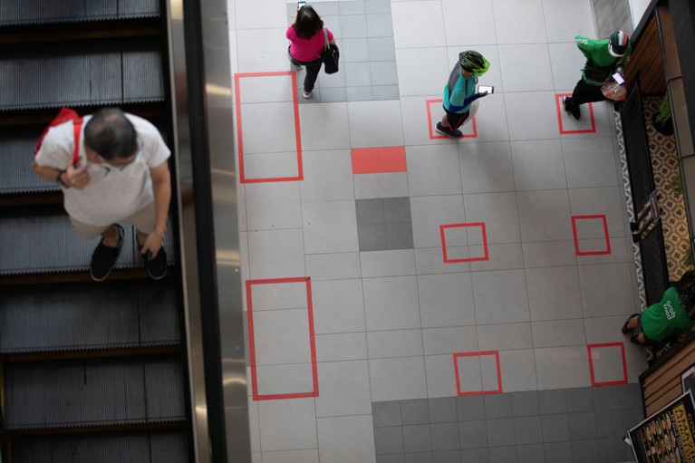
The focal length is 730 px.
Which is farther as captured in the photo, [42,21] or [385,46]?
[385,46]

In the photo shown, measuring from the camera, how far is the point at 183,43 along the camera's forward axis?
3971 millimetres

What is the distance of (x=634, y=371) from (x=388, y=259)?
251 cm

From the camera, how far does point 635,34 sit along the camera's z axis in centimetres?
659

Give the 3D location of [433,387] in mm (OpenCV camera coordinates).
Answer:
(788, 1427, 6664)

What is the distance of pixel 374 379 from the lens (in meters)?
6.65

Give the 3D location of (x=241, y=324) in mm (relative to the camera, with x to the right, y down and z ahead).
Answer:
(-578, 509, 3967)

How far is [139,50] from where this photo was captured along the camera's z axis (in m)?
4.42

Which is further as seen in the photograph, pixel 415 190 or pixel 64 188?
pixel 415 190

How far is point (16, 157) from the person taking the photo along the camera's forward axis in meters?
4.35

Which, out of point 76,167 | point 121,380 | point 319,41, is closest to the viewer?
point 76,167

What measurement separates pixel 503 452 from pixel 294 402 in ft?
6.37

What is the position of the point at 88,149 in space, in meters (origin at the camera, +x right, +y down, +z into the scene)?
(-1.09, -0.34, 3.07)

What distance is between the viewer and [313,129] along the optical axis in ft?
23.2

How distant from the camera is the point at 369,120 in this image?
7.12m

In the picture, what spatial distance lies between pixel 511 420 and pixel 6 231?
15.0 ft

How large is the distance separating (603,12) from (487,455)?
445cm

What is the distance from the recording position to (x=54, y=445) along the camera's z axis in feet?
14.1

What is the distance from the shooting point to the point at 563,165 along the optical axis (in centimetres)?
714

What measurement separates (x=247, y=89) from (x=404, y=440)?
364 cm

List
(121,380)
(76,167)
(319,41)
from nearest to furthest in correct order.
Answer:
(76,167), (121,380), (319,41)

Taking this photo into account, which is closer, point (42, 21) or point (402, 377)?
point (42, 21)

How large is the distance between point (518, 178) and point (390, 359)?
2.15 meters
